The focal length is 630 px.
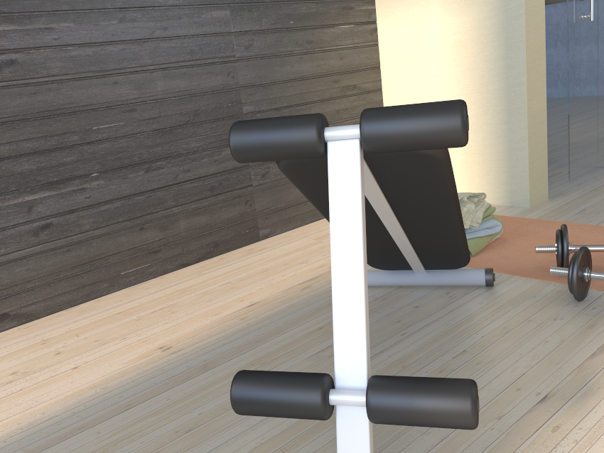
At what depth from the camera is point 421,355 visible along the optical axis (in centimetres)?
180

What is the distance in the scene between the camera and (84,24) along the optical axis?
7.95ft

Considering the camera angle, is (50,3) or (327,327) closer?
(327,327)

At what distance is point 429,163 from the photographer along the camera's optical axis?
4.08 feet

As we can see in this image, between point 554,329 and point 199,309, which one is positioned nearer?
point 554,329

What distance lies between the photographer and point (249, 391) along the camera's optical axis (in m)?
1.14

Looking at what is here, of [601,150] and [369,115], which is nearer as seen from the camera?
[369,115]

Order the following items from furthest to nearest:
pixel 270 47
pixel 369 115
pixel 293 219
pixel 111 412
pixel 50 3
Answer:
pixel 293 219
pixel 270 47
pixel 50 3
pixel 111 412
pixel 369 115

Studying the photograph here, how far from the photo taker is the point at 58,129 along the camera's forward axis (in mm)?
2400

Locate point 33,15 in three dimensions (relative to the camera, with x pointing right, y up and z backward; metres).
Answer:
(-0.99, 0.78, -2.29)

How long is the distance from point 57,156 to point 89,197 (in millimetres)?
208

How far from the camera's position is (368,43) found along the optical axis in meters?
3.55

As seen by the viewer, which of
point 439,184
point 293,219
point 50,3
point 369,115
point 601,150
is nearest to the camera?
point 369,115

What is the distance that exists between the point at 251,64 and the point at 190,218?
0.80m

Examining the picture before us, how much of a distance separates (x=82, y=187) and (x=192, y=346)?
0.88m

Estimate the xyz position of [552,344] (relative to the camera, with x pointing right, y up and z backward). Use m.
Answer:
(0.70, -0.33, -1.78)

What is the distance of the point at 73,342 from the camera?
85.2 inches

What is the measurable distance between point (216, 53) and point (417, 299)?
1462 millimetres

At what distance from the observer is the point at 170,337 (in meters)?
2.11

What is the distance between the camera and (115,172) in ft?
8.47

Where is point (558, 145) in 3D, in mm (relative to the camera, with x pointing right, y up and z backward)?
(1638, 516, -4092)

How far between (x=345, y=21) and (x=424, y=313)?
193 centimetres

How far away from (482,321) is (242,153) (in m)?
1.12
